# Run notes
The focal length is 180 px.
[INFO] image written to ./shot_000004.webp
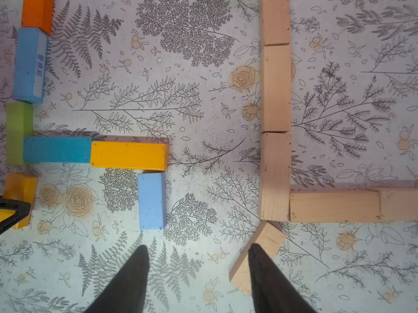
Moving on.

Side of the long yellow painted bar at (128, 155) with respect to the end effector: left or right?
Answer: left
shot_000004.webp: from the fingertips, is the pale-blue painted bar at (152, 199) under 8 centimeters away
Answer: Nope.
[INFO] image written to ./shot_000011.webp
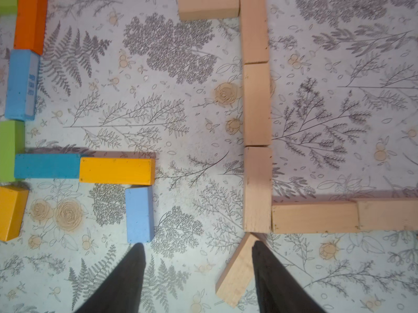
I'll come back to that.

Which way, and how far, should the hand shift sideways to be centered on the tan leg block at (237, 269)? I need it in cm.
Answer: 4.2 to the right
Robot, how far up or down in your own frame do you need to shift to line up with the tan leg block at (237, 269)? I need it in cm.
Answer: 10.9 down
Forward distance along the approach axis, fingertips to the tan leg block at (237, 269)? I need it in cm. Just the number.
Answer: 6.0
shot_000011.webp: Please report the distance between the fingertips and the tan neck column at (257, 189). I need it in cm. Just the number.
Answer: 12.3
